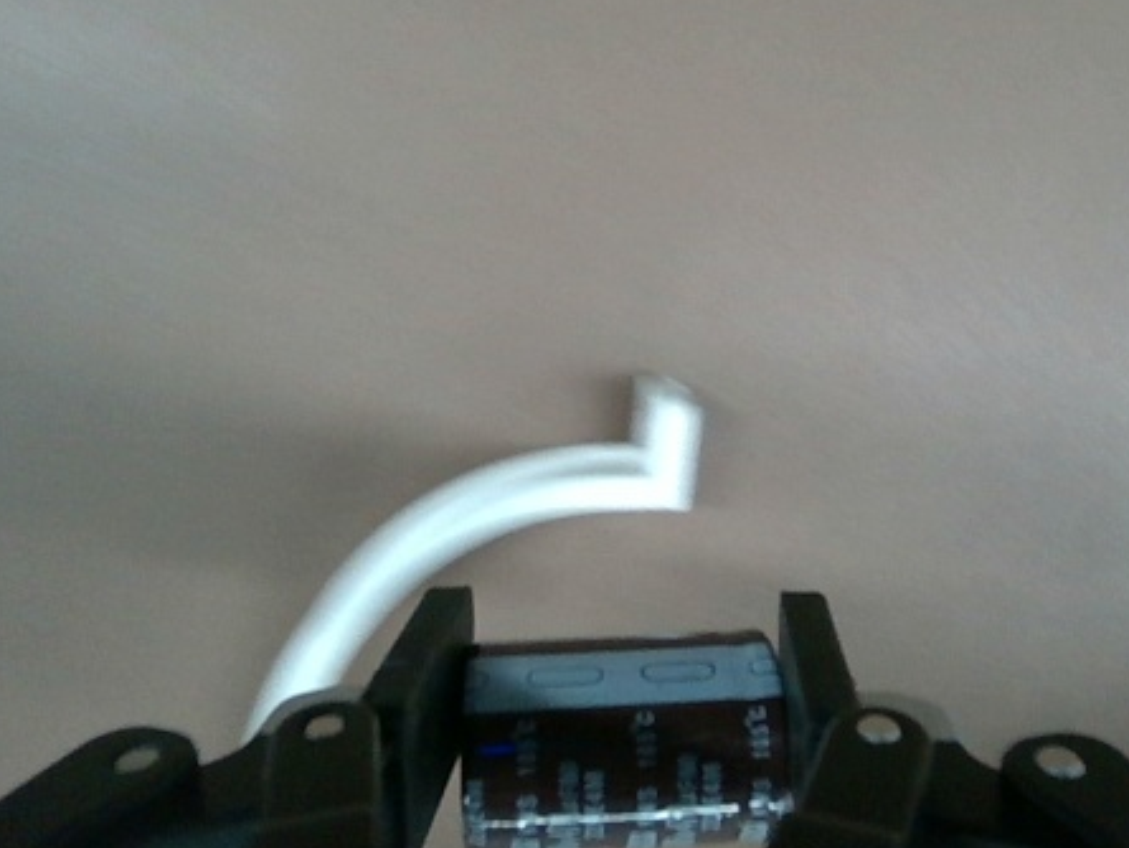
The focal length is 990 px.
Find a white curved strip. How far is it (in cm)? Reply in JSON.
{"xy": [498, 521], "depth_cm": 22.1}
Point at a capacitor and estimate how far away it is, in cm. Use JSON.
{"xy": [627, 740], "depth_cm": 13.3}
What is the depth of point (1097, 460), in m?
0.262
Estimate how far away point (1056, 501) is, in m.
0.261
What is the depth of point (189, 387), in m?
0.228
